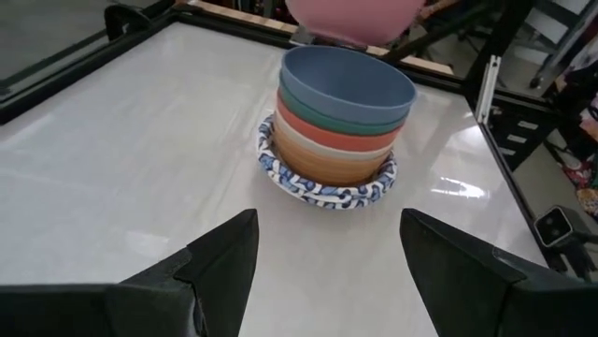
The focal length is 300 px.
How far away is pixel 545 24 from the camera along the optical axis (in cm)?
352.5

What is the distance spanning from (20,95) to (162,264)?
521mm

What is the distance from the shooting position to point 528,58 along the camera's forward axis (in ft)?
12.26

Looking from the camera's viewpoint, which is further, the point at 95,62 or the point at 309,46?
the point at 95,62

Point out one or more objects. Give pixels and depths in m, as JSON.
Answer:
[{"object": "slate-blue bowl", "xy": [348, 86], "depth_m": 0.376}, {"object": "blue-patterned white bowl", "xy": [326, 191], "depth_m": 0.331}]

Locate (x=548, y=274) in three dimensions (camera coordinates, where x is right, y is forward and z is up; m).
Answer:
(0.051, 0.061, -0.021)

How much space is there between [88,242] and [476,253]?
0.34 meters

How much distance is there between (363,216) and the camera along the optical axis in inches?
15.64

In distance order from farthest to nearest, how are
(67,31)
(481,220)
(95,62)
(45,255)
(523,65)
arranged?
1. (523,65)
2. (67,31)
3. (95,62)
4. (481,220)
5. (45,255)

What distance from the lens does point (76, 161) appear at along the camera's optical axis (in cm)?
36.9

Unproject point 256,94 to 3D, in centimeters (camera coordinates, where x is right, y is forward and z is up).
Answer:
(-8.6, 57.3, 14.7)

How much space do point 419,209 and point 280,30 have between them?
1.970ft

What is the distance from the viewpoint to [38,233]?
0.29 m

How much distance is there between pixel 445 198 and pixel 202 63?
0.53m

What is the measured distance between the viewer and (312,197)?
0.33 metres

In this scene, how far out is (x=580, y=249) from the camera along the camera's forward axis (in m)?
0.37

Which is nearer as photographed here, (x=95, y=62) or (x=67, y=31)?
(x=95, y=62)

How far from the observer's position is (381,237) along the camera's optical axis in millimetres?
377
